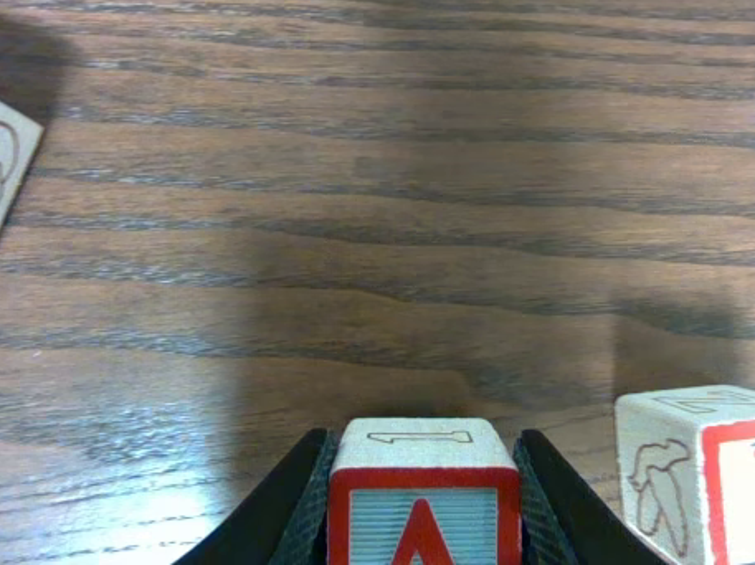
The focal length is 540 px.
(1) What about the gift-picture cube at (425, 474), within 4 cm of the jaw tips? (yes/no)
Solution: yes
